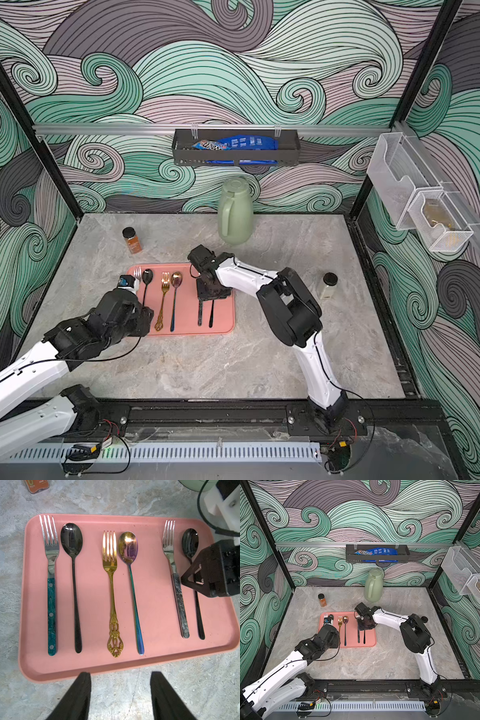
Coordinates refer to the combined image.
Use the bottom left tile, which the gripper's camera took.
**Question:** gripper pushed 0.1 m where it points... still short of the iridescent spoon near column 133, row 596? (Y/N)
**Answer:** Y.

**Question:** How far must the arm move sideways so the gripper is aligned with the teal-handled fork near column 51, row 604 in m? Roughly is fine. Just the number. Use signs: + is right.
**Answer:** -0.11

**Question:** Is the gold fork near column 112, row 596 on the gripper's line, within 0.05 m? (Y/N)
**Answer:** Y.

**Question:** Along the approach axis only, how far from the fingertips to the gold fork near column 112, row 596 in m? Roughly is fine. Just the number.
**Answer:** 0.16

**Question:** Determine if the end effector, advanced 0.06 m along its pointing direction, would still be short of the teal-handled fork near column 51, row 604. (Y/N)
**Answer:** Y.

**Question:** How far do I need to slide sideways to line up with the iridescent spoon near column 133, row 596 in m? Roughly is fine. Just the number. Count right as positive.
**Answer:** 0.02

